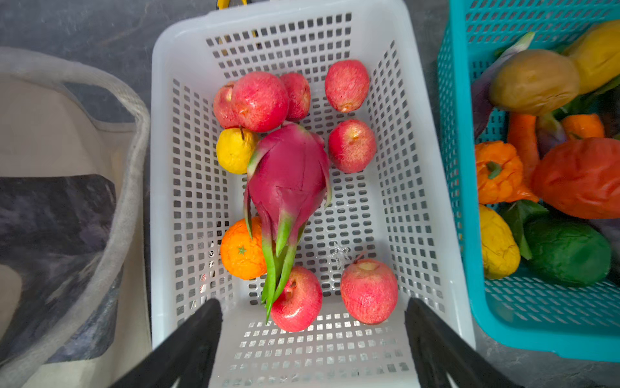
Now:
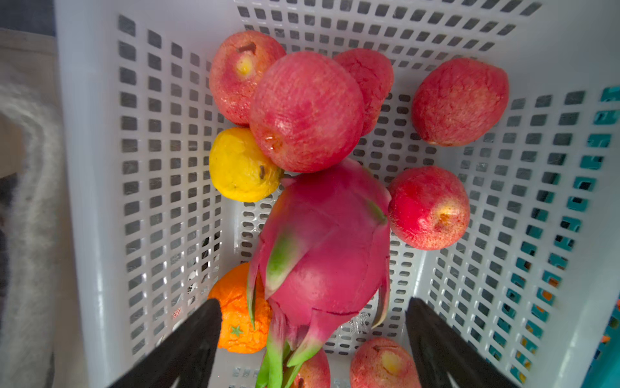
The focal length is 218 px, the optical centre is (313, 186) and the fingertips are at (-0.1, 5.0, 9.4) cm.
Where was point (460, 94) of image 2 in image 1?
[337, 74]
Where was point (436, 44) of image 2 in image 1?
[323, 61]
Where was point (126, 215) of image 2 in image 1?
[174, 185]
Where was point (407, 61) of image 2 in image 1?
[316, 77]
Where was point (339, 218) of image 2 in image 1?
[282, 137]
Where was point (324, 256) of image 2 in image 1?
[276, 155]
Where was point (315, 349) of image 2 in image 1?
[287, 222]
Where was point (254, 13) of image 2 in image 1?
[232, 74]
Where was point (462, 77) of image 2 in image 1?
[336, 67]
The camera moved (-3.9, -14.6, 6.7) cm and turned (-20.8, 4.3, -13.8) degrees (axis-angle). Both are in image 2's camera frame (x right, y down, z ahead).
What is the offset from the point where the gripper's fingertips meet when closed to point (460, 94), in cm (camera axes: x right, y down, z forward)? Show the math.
Same point in image 1: (337, 74)
Lens distortion: small, but non-square pixels can throw off triangulation
Estimated depth ≈ 13.5 cm
Right of the camera ≈ 9.2 cm
Down from the camera ≈ -5.4 cm
Offset = (right, down, depth) - fingertips = (9.2, -5.4, 13.5) - (-0.1, 5.0, 9.4) = (9.3, -10.4, 4.1) cm
Between the fingers? no
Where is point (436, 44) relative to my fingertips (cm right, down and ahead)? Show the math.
Same point in image 1: (323, 61)
Lens distortion: small, but non-square pixels can throw off triangulation
Estimated depth ≈ 14.2 cm
Right of the camera ≈ 8.0 cm
Down from the camera ≈ -8.7 cm
Offset = (right, down, depth) - fingertips = (8.0, -8.7, 14.2) - (-0.1, 5.0, 9.4) = (8.1, -13.7, 4.8) cm
Between the fingers? no
